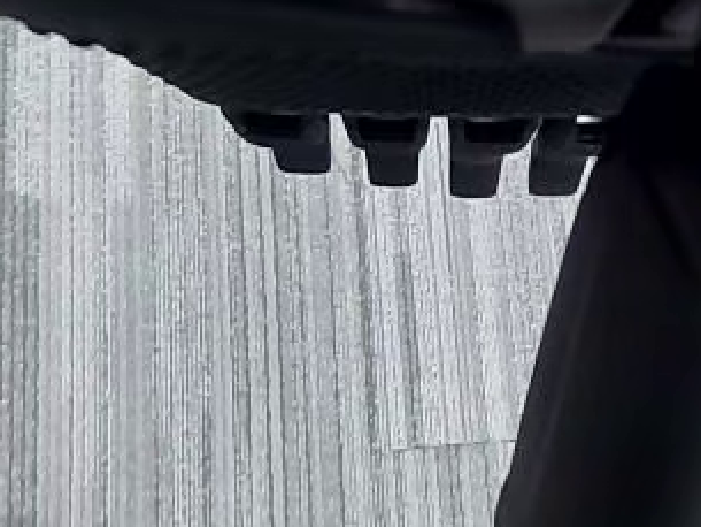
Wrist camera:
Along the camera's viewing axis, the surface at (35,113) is 0.610m out.
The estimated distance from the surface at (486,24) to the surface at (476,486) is 0.618m.
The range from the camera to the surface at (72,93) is 0.618m.
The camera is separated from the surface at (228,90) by 0.080m.
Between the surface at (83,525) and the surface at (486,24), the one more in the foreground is the surface at (486,24).
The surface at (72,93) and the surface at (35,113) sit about 0.033m from each other.
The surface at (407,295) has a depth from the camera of 0.639m.
